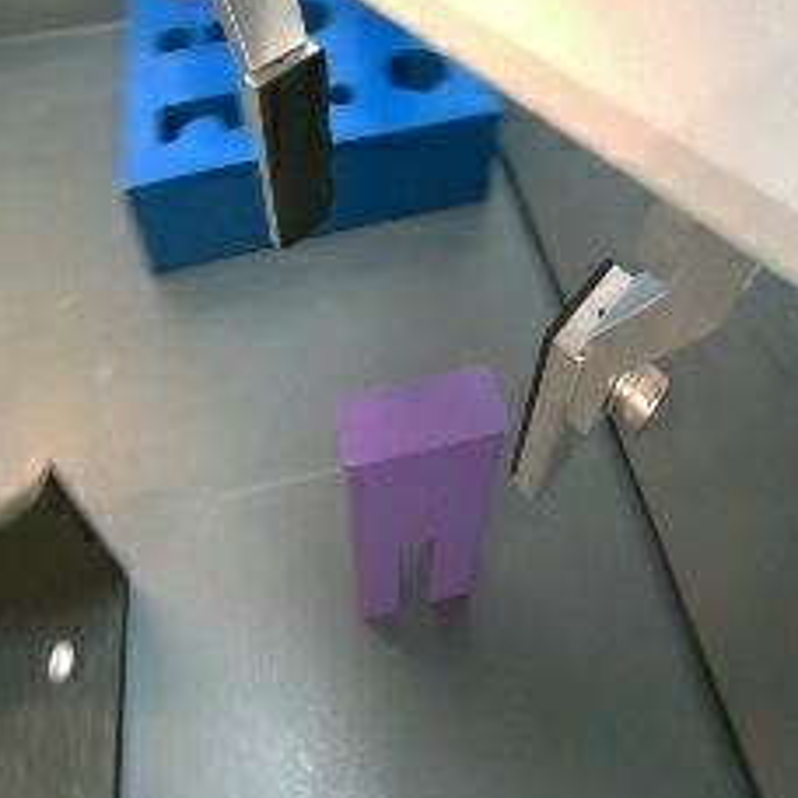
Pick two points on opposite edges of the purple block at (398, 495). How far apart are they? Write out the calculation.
Actual size ~ 5.2 cm
Edges: (347, 502), (493, 485)
Size in pixels = sqrt((493 - 347)**2 + (502 - 485)**2) = 147 px
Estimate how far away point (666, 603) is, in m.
0.251
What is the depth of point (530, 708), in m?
0.232
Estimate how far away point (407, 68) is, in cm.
37.3
